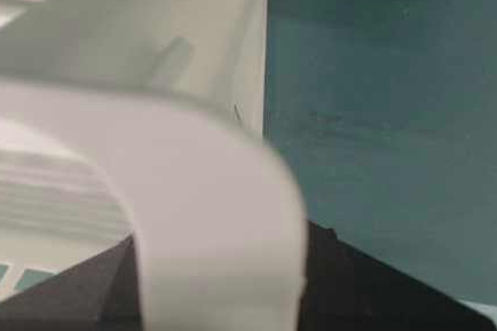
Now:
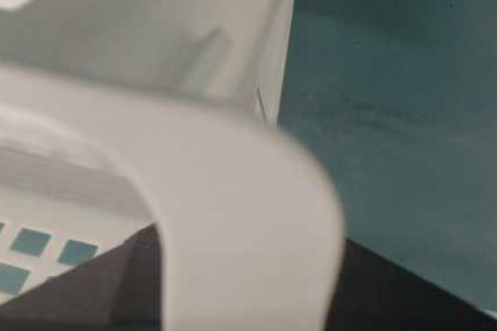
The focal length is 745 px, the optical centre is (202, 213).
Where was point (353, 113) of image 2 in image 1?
[323, 127]
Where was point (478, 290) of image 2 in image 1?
[468, 285]
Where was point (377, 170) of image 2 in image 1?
[353, 178]
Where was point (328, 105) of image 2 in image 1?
[297, 121]
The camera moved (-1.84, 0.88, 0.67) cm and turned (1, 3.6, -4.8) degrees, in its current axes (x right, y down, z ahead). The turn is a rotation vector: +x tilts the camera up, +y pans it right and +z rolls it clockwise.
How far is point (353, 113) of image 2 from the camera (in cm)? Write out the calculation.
Match in image 1: (323, 127)
Lens distortion: small
With the camera's turn undone = (323, 127) rotated by (-1, -3.6, 4.8) degrees = (281, 149)
Shift in x = 281 − 353 = -72 px
Pixels from centre = 281 − 202 = 79 px
Depth = (focal length × move right − pixels from centre × move ahead) / shift = (745 × (-1.84) − 79 × 0.67) / (-72) = (-1370.8 − 52.93) / (-72) = -1423.73 / (-72) = 19.8 cm
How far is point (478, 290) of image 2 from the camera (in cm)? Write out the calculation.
Match in image 1: (468, 285)
Lens distortion: small
With the camera's turn undone = (468, 285) rotated by (-1, -3.6, 4.8) degrees = (410, 316)
Shift in x = 410 − 478 = -68 px
Pixels from centre = 410 − 202 = 208 px
Depth = (focal length × move right − pixels from centre × move ahead) / shift = (745 × (-1.84) − 208 × 0.67) / (-68) = (-1370.8 − 139.36) / (-68) = -1510.16 / (-68) = 22.2 cm
